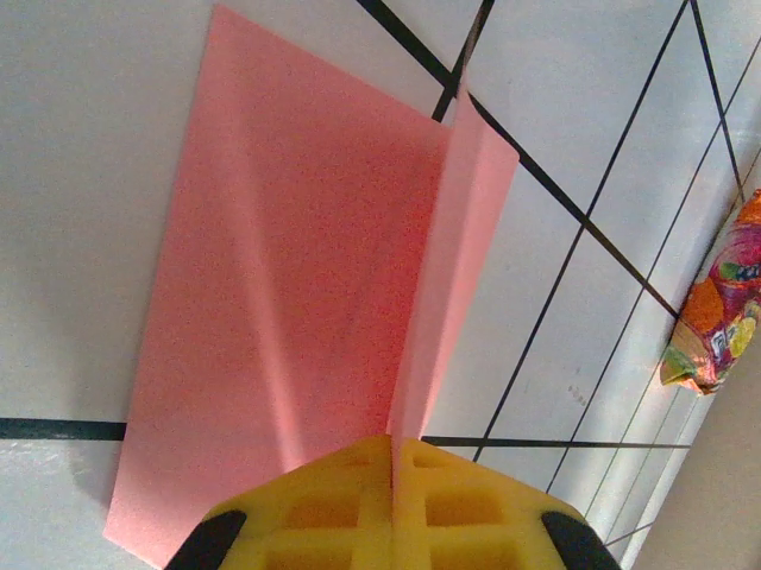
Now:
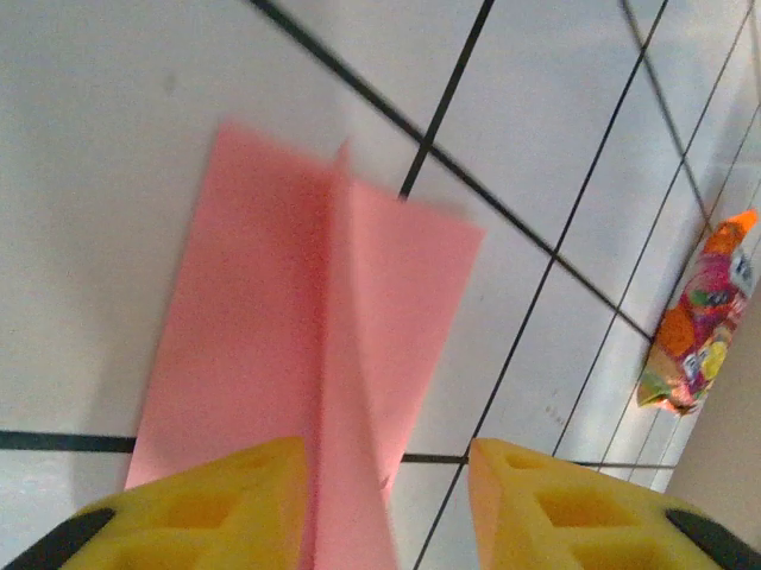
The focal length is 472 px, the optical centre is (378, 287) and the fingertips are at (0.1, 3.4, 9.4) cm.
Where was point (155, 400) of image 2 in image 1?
[146, 379]
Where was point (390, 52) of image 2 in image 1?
out of view
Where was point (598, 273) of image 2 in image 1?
[628, 243]
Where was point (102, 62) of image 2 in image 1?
out of view
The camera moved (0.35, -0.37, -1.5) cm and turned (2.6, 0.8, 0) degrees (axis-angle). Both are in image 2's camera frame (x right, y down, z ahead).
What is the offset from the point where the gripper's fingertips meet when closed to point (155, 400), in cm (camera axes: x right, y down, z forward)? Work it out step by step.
Same point in image 1: (146, 379)
Lens distortion: small
Corrected for the turn = (146, 379) rotated by (-2.6, -0.8, 0) degrees = (135, 402)
Disparity in x = 135 - 155 = -20 px
Pixels from centre = 135 - 378 = -243 px
Depth = (focal length * move right - pixels from centre * move ahead) / disparity = (472 * 0.35 - (-243) * (-1.5)) / (-20) = (165.2 - 364.5) / (-20) = -199.3 / (-20) = 10.0 cm
Right of the camera = (x - centre x) * depth / focal length = (155 - 378) * 10.0 / 472 = -4.7 cm
Down from the camera = (y - centre y) * depth / focal length = (400 - 287) * 10.0 / 472 = 2.4 cm
Offset = (right, down, depth) - fingertips = (-4.7, 2.4, 10.0) - (0.1, 3.4, 9.4) = (-4.8, -1.0, 0.6) cm
Between the fingers? maybe
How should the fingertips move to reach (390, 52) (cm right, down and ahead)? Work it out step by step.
Same point in image 1: out of view, so can't triangulate
Estimated depth: about 12.1 cm
Right of the camera = (x - centre x) * depth / focal length = (390 - 378) * 12.1 / 472 = 0.3 cm
Down from the camera = (y - centre y) * depth / focal length = (52 - 287) * 12.1 / 472 = -6.0 cm
Offset = (right, down, depth) - fingertips = (0.3, -6.0, 12.1) - (0.1, 3.4, 9.4) = (0.2, -9.4, 2.7) cm
Between the fingers? no
